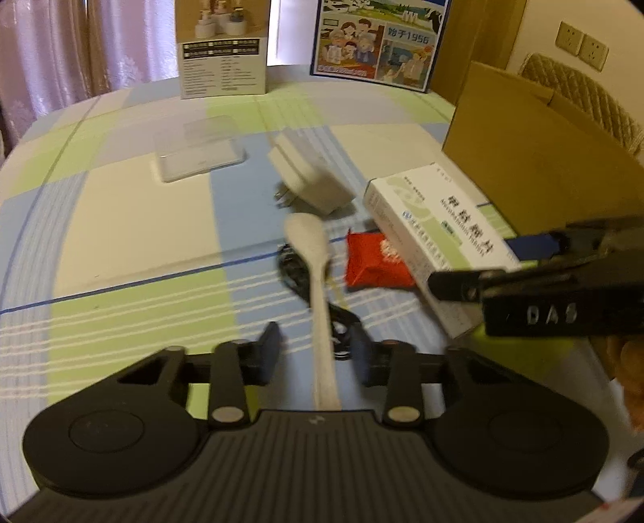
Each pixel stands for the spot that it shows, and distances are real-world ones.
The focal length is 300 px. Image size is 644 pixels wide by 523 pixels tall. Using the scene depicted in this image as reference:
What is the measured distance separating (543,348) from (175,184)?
34.6cm

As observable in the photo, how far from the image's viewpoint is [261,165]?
27.7 centimetres

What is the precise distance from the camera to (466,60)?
0.622m

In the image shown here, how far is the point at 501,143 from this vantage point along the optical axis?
0.247 metres

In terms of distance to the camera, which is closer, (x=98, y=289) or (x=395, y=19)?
(x=98, y=289)

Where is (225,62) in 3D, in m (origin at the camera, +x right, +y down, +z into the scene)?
(-0.126, -0.268, 0.341)

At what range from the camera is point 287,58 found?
104.9cm

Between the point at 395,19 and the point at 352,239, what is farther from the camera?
the point at 395,19

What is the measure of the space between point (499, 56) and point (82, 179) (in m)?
1.047

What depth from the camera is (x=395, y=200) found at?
190 millimetres

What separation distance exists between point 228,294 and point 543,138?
290 mm

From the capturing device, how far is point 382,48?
42.1 centimetres

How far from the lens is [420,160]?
1.045 ft

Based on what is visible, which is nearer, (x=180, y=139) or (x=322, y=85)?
(x=180, y=139)

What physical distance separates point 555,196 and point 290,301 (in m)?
0.244

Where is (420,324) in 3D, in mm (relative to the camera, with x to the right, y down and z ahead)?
(69, 45, 188)

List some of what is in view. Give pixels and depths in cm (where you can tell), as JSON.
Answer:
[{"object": "black cable", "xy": [294, 274]}, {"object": "white plug-in night light", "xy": [310, 177], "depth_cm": 19.4}, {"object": "box", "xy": [427, 217], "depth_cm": 18.7}, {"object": "clear plastic case", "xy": [197, 157]}, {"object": "blue milk carton", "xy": [374, 40], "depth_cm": 41.1}, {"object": "product carton", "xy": [223, 52], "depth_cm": 32.9}]

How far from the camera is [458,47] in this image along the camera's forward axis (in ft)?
1.906
